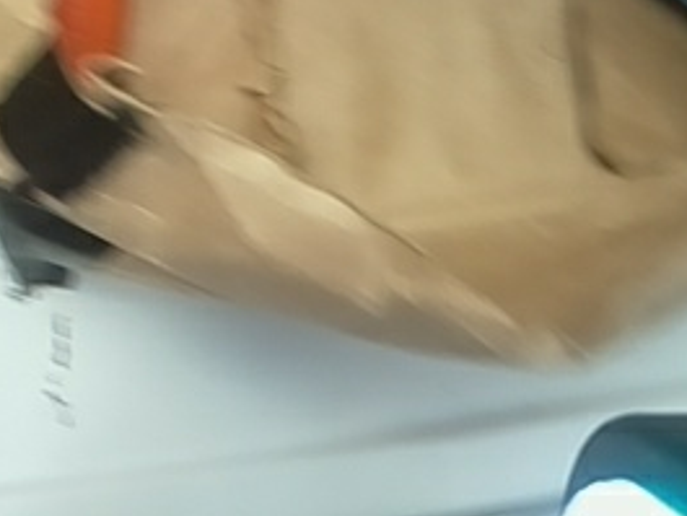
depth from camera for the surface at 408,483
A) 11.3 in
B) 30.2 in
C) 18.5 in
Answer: A
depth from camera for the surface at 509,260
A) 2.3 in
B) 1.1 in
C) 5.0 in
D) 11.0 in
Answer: D
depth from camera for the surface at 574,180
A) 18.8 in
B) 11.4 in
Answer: B
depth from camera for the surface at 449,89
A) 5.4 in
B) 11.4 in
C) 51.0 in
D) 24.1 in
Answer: B
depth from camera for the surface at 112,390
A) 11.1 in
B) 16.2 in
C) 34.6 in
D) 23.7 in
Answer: A
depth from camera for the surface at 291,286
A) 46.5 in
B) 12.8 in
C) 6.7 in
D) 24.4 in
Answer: C
